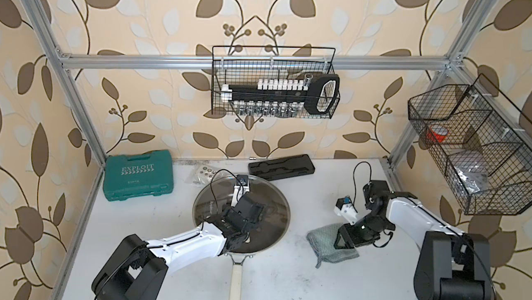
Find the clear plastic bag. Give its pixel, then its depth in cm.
(474, 177), 73.7 cm
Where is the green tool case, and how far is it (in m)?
(150, 171), 1.125 m
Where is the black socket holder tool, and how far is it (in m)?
(316, 94), 0.851 m
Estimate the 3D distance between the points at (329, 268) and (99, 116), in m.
0.951
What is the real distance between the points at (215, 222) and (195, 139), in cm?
59.5
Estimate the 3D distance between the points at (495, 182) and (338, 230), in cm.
38.7
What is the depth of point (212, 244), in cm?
60.8
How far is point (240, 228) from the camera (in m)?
0.698
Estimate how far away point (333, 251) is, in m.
0.948
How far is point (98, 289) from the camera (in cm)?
50.0
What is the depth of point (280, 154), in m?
1.229
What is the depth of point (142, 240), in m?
0.517
